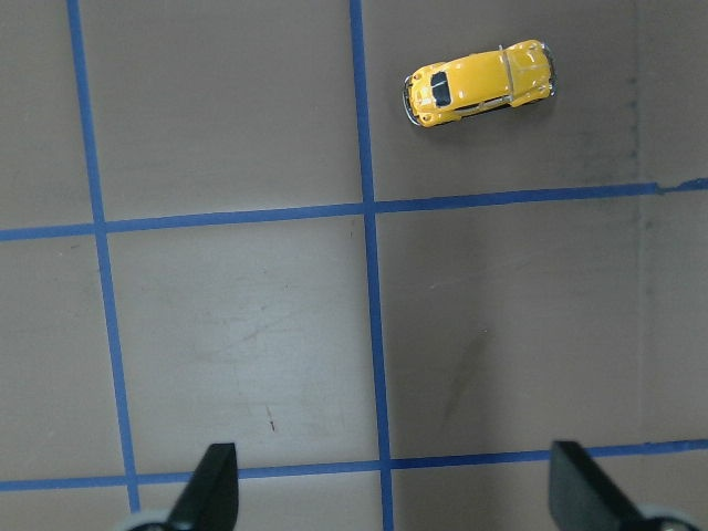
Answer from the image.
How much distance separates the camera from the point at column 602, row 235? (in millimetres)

Judging by eye, the point at column 602, row 235 is 454 millimeters from the camera.

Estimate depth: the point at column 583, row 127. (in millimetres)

In this image, the depth of the point at column 583, row 127 is roughly 443 millimeters.

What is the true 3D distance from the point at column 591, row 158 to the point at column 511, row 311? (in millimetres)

The direct distance between the point at column 591, row 158 and the point at column 511, row 311 works out to 150 millimeters.

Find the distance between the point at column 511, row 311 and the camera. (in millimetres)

The point at column 511, row 311 lies at roughly 463 millimeters from the camera.

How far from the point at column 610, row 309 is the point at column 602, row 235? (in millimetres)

Measured point to point, the point at column 602, row 235 and the point at column 610, row 309 are 68 millimeters apart.

